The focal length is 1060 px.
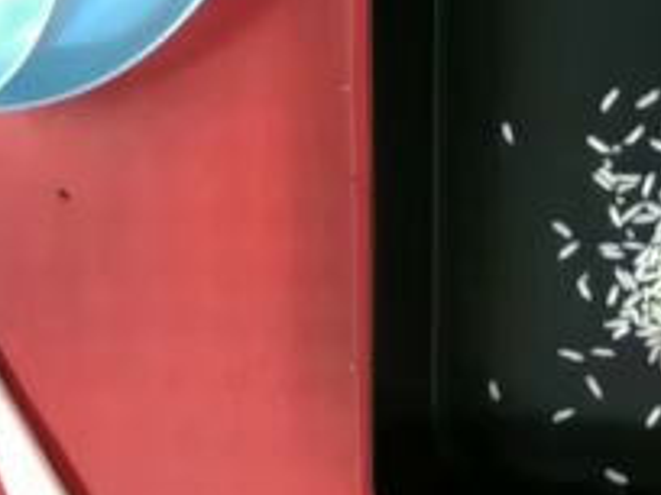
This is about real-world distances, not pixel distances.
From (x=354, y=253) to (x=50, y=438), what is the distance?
0.12m

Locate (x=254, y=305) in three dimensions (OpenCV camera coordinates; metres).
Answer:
(-0.022, 0.017, 0.315)

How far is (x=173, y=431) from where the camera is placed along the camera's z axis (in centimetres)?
33.3

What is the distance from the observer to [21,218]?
0.33m

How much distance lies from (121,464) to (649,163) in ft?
0.61

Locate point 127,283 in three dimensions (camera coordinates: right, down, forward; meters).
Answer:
(-0.061, 0.010, 0.323)

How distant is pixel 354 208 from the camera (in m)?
0.30

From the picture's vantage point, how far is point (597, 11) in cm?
26.8

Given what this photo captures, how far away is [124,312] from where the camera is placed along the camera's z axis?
326 millimetres

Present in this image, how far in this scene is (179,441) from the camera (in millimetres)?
333

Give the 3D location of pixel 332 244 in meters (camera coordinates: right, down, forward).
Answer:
(0.001, -0.001, 0.304)

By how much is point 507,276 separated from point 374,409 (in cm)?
5.5

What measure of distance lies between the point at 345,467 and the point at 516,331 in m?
0.07

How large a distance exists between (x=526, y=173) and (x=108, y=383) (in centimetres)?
14.6

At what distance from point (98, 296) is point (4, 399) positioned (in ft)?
0.16

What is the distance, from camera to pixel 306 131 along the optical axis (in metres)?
0.30

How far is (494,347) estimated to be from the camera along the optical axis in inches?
11.83

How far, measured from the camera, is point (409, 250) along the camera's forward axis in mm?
281
